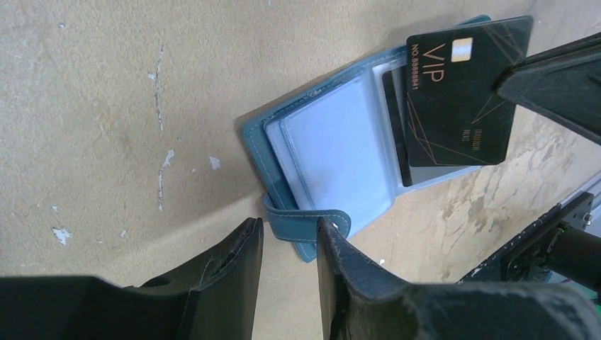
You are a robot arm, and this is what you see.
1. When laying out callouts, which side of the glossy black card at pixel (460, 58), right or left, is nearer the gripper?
left
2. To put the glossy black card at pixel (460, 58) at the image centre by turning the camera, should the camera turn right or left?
right
